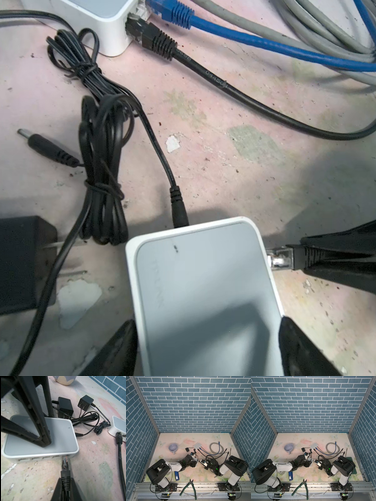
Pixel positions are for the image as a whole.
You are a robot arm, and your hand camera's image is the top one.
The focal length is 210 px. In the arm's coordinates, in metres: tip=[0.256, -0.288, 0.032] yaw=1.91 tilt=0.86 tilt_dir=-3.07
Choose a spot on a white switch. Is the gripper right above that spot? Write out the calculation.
White switch: pixel (200, 286)
Where the gripper would land: (205, 327)
Error right in the picture ≈ -0.004 m
Error up in the picture ≈ 0.016 m
Picture right, in the arm's axes = (cos(yaw), sin(yaw)) = (cos(1.91), sin(1.91)) = (-0.333, 0.943)
Picture up, in the arm's axes = (-sin(yaw), cos(yaw)) = (-0.943, -0.333)
Move = error right × picture right + error up × picture up = -0.004 × (-0.333, 0.943) + 0.016 × (-0.943, -0.333) = (-0.014, -0.009) m
Target = tip + move = (0.256, -0.288) + (-0.014, -0.009) = (0.242, -0.297) m
Length of the move = √((-0.014)² + (-0.009)²) = 0.017 m
Lined up (within 0.02 m)? 0.017 < 0.02, so yes
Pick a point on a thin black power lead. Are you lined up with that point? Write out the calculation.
Thin black power lead: pixel (179, 212)
Where the gripper would land: (205, 327)
Error right in the picture ≈ -0.012 m
Error up in the picture ≈ 0.053 m
Picture right, in the arm's axes = (cos(yaw), sin(yaw)) = (cos(1.91), sin(1.91)) = (-0.333, 0.943)
Picture up, in the arm's axes = (-sin(yaw), cos(yaw)) = (-0.943, -0.333)
Move = error right × picture right + error up × picture up = -0.012 × (-0.333, 0.943) + 0.053 × (-0.943, -0.333) = (-0.046, -0.029) m
Target = tip + move = (0.256, -0.288) + (-0.046, -0.029) = (0.210, -0.317) m
Length of the move = √((-0.046)² + (-0.029)²) = 0.054 m
Lined up (within 0.02 m)? 0.054 ≥ 0.02, so no
